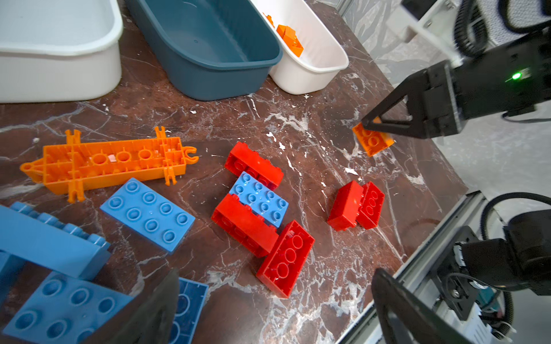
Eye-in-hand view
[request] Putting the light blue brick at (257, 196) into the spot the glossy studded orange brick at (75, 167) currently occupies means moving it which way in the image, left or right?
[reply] Left
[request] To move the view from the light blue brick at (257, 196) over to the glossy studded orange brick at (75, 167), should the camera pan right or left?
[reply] Left
